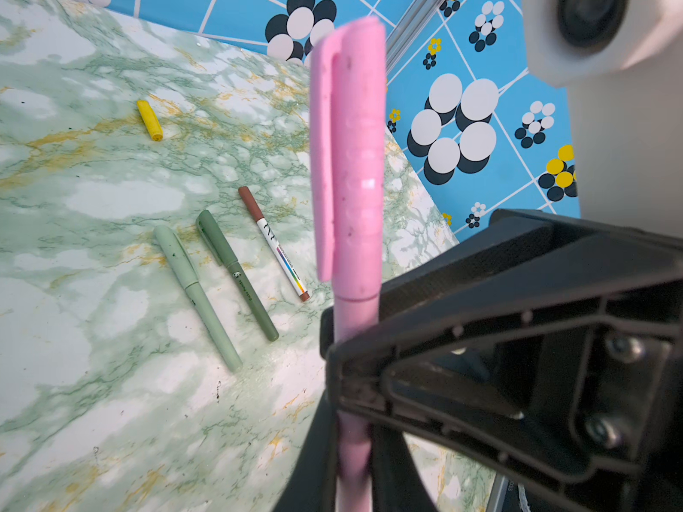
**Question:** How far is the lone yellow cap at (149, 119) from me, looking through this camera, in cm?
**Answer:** 29.7 centimetres

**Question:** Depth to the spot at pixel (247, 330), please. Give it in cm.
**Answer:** 27.8 centimetres

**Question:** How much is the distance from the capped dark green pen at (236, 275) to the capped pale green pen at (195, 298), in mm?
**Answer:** 40 millimetres

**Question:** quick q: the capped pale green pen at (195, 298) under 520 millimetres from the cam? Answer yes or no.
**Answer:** yes

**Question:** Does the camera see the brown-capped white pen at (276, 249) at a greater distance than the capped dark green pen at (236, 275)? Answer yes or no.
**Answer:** yes

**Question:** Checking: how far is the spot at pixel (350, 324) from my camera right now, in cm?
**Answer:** 7.1 centimetres

